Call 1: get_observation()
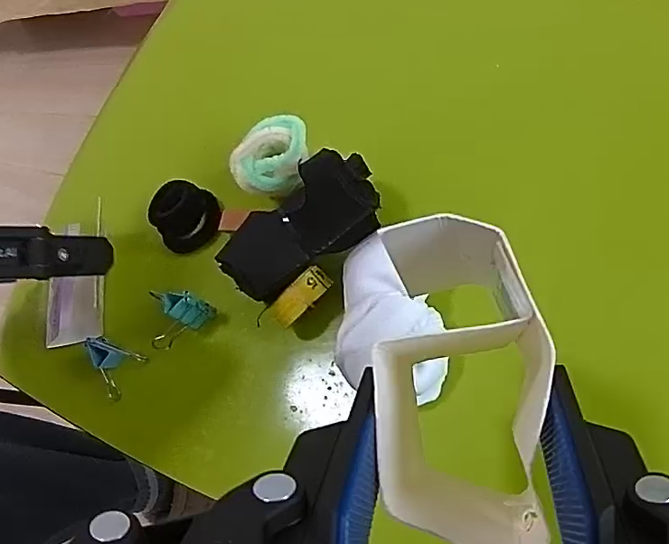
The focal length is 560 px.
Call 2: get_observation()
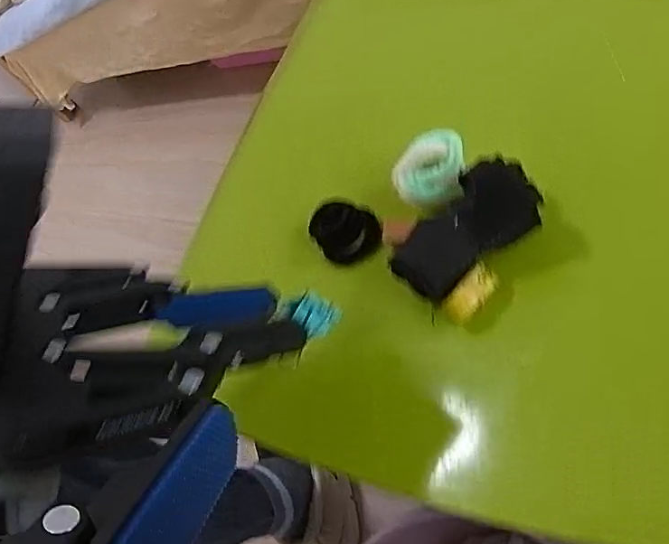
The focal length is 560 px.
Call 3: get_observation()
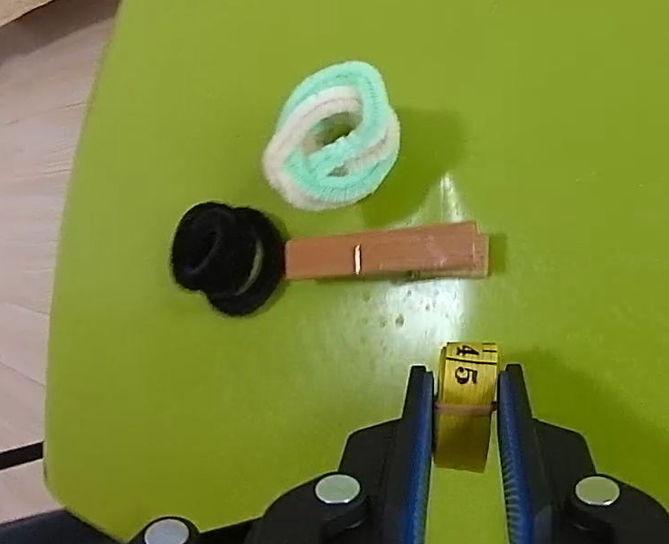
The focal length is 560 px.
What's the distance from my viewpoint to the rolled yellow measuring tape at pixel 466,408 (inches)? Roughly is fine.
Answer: It's 5 in away.
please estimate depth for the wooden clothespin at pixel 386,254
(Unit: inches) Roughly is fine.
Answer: About 6 in.
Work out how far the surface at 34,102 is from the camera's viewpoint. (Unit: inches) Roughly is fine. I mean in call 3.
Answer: It's 44 in away.
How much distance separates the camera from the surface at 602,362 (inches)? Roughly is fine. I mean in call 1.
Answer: Depth: 8 in.
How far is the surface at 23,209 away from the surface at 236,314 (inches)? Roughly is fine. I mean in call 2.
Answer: About 5 in apart.
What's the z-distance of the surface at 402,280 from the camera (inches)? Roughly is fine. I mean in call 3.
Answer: About 6 in from the camera.
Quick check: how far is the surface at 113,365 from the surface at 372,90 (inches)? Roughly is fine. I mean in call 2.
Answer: 11 in or so.
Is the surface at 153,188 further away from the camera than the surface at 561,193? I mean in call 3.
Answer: Yes
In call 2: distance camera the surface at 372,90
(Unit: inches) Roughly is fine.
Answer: About 15 in.
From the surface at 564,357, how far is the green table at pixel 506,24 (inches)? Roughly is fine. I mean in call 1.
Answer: About 8 in apart.
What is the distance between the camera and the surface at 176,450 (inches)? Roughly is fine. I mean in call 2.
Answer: Somewhere near 4 in.
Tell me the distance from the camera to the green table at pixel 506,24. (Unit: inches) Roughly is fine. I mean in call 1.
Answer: Approximately 11 in.
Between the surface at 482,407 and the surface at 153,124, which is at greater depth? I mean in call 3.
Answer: The surface at 153,124 is the more distant one.
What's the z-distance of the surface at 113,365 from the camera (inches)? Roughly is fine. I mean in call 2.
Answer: It's 7 in away.
